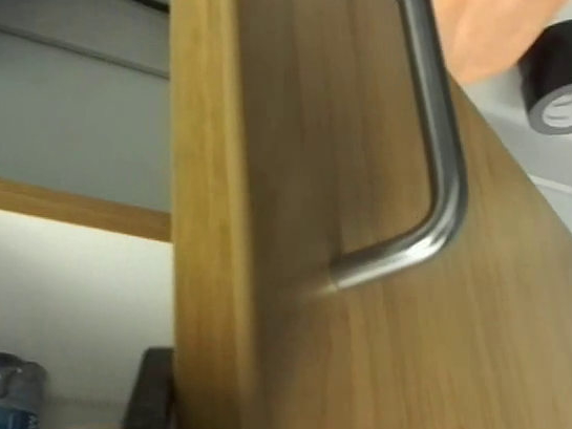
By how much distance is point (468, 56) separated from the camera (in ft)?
3.29

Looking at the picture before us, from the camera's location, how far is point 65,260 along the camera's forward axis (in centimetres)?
41.0

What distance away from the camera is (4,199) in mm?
362

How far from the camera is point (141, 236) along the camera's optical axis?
0.39 meters

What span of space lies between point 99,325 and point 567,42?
0.78 meters

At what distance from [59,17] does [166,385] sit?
0.82m

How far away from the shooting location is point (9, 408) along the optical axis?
20.74 inches

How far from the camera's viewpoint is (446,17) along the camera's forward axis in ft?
3.03

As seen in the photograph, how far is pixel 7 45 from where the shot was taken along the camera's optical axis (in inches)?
32.78

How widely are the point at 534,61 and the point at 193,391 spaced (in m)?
1.02

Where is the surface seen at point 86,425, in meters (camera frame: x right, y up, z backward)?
(-0.175, -0.185, -0.653)

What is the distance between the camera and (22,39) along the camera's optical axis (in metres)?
0.85

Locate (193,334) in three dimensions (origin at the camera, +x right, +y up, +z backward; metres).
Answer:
(-0.018, -0.023, -0.147)

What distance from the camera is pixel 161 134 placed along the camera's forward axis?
2.892 feet

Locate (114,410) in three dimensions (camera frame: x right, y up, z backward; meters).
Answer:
(-0.153, -0.176, -0.669)
